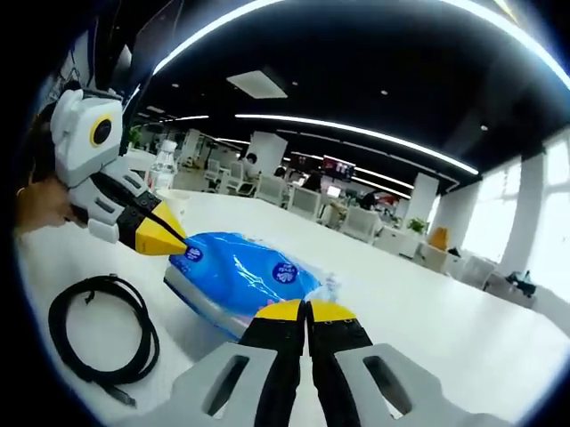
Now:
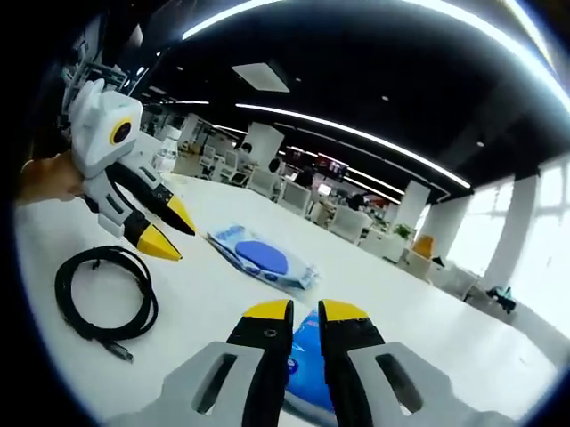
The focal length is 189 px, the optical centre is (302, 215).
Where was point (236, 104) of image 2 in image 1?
[236, 115]
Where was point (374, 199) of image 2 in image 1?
[384, 196]
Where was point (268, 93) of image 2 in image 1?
[266, 101]
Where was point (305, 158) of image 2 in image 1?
[310, 162]
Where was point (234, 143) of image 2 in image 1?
[238, 154]
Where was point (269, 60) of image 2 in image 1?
[263, 67]
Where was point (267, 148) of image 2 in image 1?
[272, 155]
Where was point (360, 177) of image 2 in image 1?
[367, 175]
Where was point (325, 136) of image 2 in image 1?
[328, 138]
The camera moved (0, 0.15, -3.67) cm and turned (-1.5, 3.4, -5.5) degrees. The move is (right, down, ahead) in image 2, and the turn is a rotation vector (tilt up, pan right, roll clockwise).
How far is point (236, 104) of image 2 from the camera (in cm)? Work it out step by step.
In image 1: (236, 115)
Lens distortion: too large to triangulate
Depth by eye ≈ 445.0 cm
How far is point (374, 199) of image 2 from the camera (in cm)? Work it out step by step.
In image 1: (384, 196)
Lens distortion: too large to triangulate
Depth by eye ≈ 476.1 cm
